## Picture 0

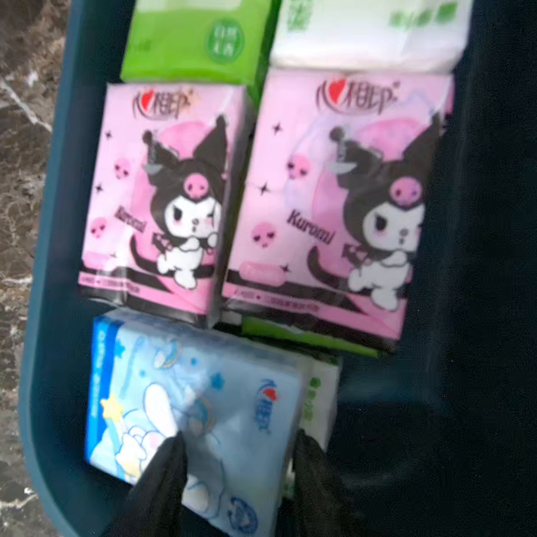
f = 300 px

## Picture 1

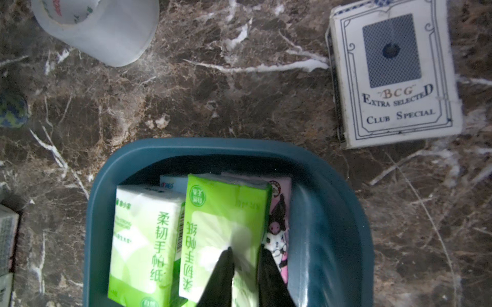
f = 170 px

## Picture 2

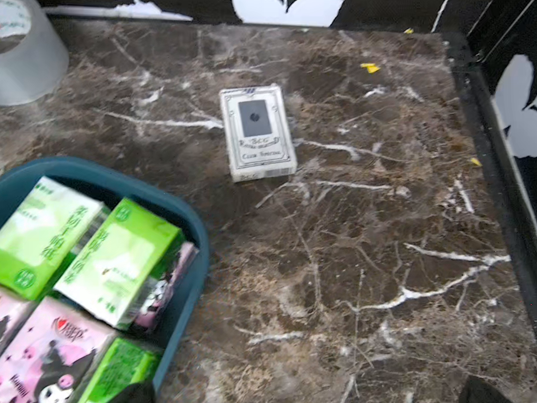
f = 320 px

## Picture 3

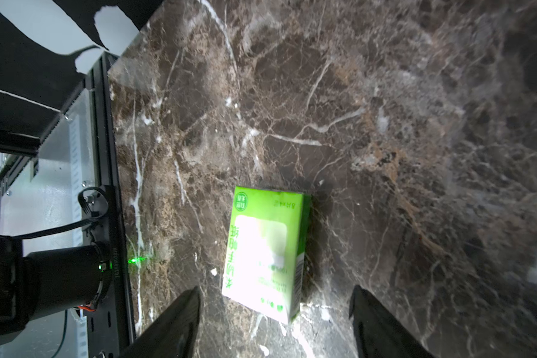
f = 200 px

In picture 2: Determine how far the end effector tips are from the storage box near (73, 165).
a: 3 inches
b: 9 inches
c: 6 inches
b

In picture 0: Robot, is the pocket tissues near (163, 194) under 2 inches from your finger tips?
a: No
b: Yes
a

